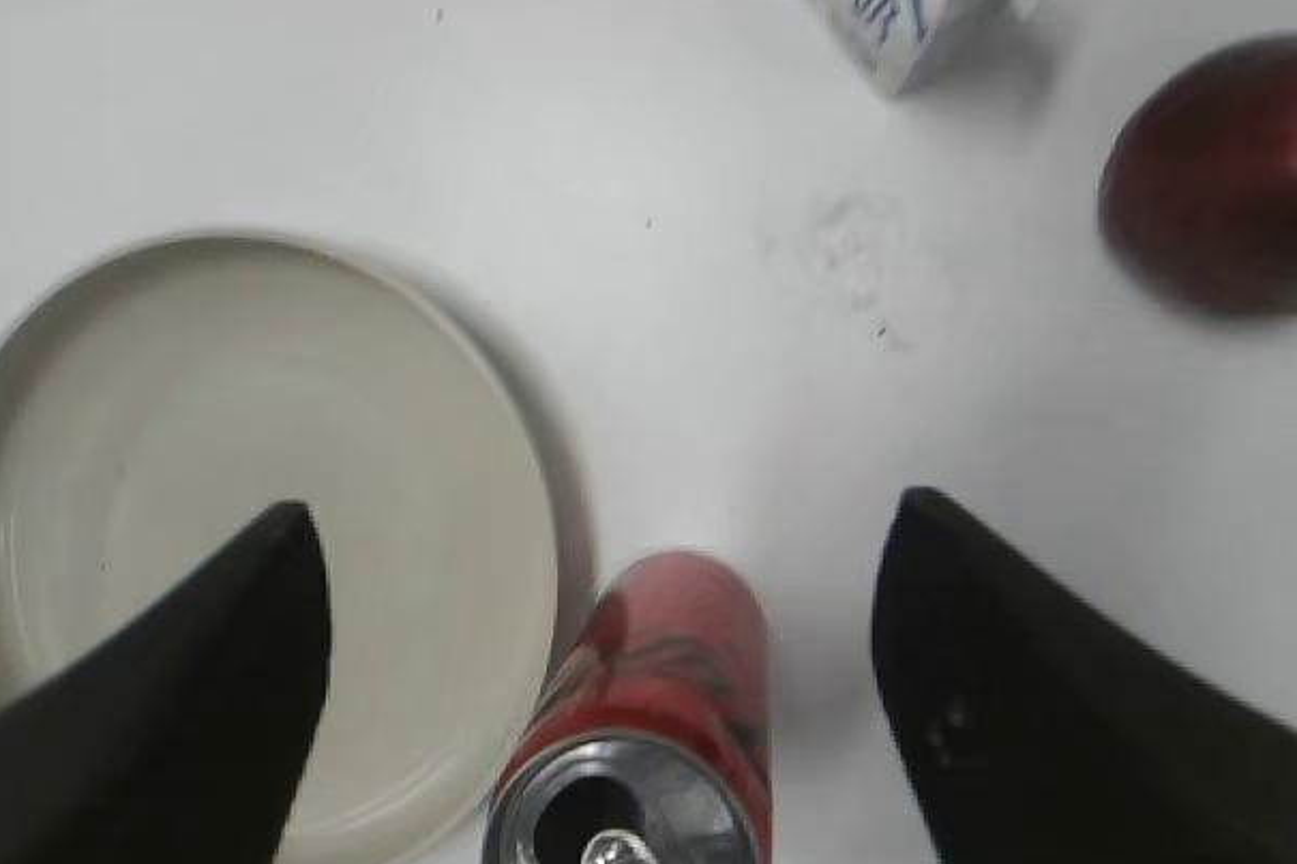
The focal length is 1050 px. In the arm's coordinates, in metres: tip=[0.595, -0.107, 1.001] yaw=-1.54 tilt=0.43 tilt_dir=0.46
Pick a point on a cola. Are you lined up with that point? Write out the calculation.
Cola: at (648, 736)
Going straight down, the gripper lands at: (719, 417)
Offset right in the picture ≈ -0.004 m
Offset up in the picture ≈ -0.045 m
Picture right, in the arm's axes = (cos(yaw), sin(yaw)) = (cos(-1.54), sin(-1.54)) = (0.031, -1.000)
Picture up, in the arm's axes = (-sin(yaw), cos(yaw)) = (1.000, 0.031)
Move = offset right × picture right + offset up × picture up = -0.004 × (0.031, -1.000) + (-0.045) × (1.000, 0.031) = (-0.045, 0.003) m
Target = tip + move = (0.595, -0.107) + (-0.045, 0.003) = (0.550, -0.104) m
Length of the move = √((-0.045)² + 0.003²) = 0.045 m
Lined up (within 0.02 m)? 0.045 ≥ 0.02, so no
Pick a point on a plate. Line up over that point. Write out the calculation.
Plate: at (54, 447)
Going straight down, the gripper lands at: (719, 417)
Offset right in the picture ≈ -0.219 m
Offset up in the picture ≈ -0.010 m
Picture right, in the arm's axes = (cos(yaw), sin(yaw)) = (cos(-1.54), sin(-1.54)) = (0.031, -1.000)
Picture up, in the arm's axes = (-sin(yaw), cos(yaw)) = (1.000, 0.031)
Move = offset right × picture right + offset up × picture up = -0.219 × (0.031, -1.000) + (-0.010) × (1.000, 0.031) = (-0.017, 0.219) m
Target = tip + move = (0.595, -0.107) + (-0.017, 0.219) = (0.578, 0.112) m
Length of the move = √((-0.017)² + 0.219²) = 0.220 m
Lined up already (within 0.02 m)? 0.220 ≥ 0.02, so no
